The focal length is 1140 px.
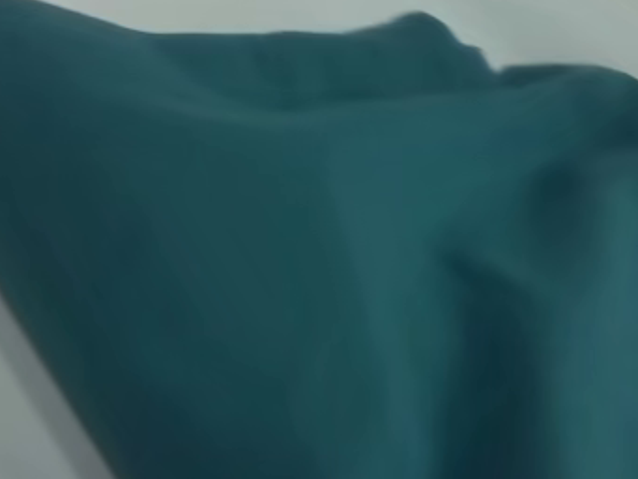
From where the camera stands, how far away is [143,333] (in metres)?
0.225

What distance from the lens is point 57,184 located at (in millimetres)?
237

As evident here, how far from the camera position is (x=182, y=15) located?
1.207ft

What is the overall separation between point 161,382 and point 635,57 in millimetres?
434

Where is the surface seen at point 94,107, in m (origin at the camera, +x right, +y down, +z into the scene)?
(-0.049, -0.029, 0.247)

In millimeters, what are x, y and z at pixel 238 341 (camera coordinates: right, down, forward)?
(-16, 20, 227)

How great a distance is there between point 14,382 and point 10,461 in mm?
19

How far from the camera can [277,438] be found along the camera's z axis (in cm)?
21.9

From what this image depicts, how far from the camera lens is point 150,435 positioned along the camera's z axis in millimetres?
220

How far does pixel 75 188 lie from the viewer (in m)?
0.236

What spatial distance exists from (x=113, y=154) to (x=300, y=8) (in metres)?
0.193

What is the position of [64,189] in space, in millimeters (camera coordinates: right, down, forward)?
(-53, -10, 236)

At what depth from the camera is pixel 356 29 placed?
1.423 feet

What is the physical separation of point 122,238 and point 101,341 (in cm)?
2.2

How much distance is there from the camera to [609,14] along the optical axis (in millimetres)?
620

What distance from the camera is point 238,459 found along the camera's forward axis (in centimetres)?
21.7
